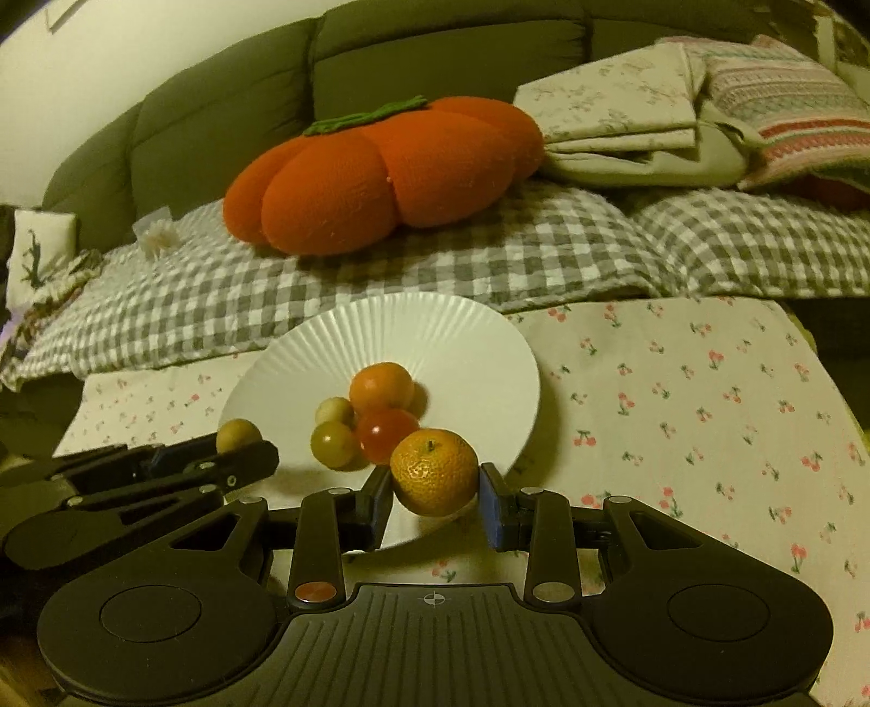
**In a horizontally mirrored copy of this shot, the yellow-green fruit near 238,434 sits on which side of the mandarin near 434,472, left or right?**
right

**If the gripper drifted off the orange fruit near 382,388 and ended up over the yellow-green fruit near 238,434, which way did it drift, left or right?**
left

